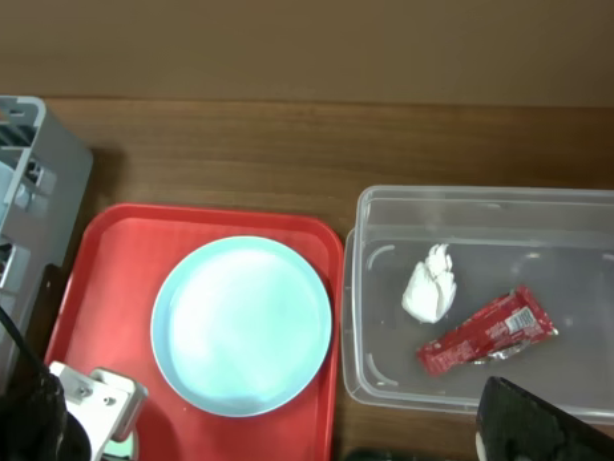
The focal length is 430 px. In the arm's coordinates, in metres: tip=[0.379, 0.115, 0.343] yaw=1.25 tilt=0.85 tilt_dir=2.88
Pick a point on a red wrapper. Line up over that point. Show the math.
Red wrapper: pixel (485, 331)
Spot straight below the gripper: (295, 422)
Gap right in the image ≈ 0.184 m
Gap up in the image ≈ 0.081 m
Image right, in the arm's axes = (cos(yaw), sin(yaw)) = (cos(1.25), sin(1.25)) = (0.315, 0.949)
Image up, in the arm's axes = (-sin(yaw), cos(yaw)) = (-0.949, 0.315)
Move = gap right × image right + gap up × image up = 0.184 × (0.315, 0.949) + 0.081 × (-0.949, 0.315) = (-0.019, 0.200) m
New position = tip + move = (0.379, 0.115) + (-0.019, 0.200) = (0.360, 0.315) m
Distance to move = √((-0.019)² + 0.200²) = 0.201 m
Lined up before moving (within 0.02 m)? 0.201 ≥ 0.02, so no
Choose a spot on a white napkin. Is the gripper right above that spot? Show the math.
White napkin: pixel (431, 287)
Spot straight below the gripper: (295, 422)
Gap right in the image ≈ 0.133 m
Gap up in the image ≈ 0.120 m
Image right, in the arm's axes = (cos(yaw), sin(yaw)) = (cos(1.25), sin(1.25)) = (0.315, 0.949)
Image up, in the arm's axes = (-sin(yaw), cos(yaw)) = (-0.949, 0.315)
Move = gap right × image right + gap up × image up = 0.133 × (0.315, 0.949) + 0.120 × (-0.949, 0.315) = (-0.072, 0.164) m
New position = tip + move = (0.379, 0.115) + (-0.072, 0.164) = (0.307, 0.279) m
Distance to move = √((-0.072)² + 0.164²) = 0.179 m
Lined up (within 0.02 m)? 0.179 ≥ 0.02, so no
